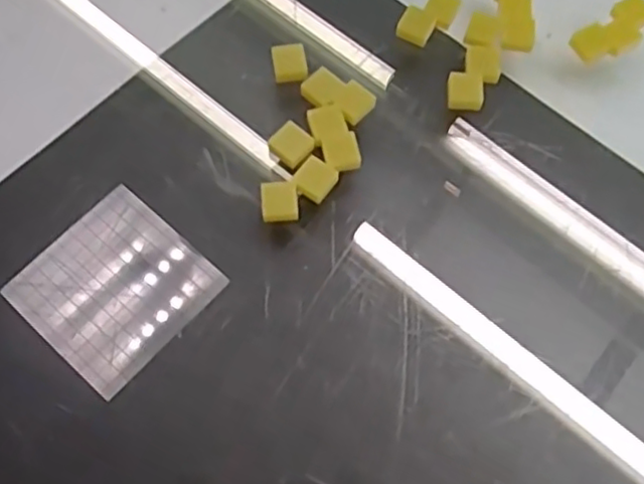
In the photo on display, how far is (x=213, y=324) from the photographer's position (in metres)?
2.574

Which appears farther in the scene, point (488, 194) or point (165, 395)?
point (165, 395)

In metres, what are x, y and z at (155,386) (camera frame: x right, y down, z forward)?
(-0.619, 0.539, 2.571)

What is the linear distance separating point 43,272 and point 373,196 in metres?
1.968

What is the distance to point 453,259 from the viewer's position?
1.005m

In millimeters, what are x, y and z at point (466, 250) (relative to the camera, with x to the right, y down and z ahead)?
(210, 12, 1001)

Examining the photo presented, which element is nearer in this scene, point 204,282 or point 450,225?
point 450,225

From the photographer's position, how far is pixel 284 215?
0.658 feet

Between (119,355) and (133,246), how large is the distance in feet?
1.415

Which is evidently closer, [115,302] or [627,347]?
[627,347]

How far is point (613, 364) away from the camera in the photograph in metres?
0.949

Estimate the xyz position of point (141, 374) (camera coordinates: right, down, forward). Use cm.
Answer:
(-66.5, 49.0, 254.8)

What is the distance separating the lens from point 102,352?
2525 mm

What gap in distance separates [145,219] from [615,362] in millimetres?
2040

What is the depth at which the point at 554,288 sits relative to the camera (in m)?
0.974

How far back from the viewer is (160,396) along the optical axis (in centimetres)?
256.7

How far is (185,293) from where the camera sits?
2542 millimetres

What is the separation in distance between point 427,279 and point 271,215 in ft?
2.228

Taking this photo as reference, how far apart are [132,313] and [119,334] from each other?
9.2 cm

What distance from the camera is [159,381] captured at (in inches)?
100.90

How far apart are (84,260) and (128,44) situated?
5.370ft
